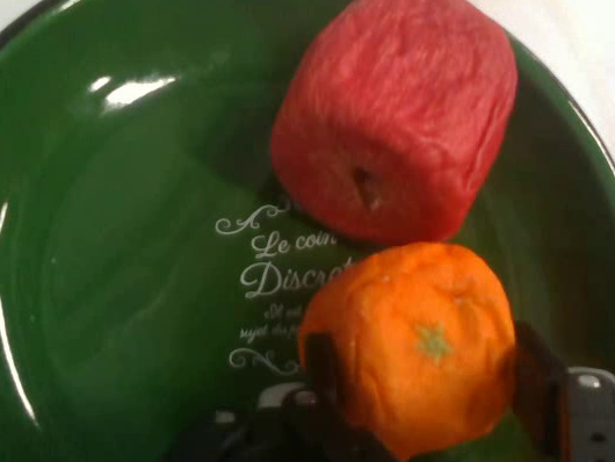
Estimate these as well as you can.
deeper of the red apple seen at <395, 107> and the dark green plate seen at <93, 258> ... dark green plate
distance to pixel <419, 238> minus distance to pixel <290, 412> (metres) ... 0.092
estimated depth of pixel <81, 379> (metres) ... 0.210
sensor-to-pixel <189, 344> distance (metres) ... 0.220
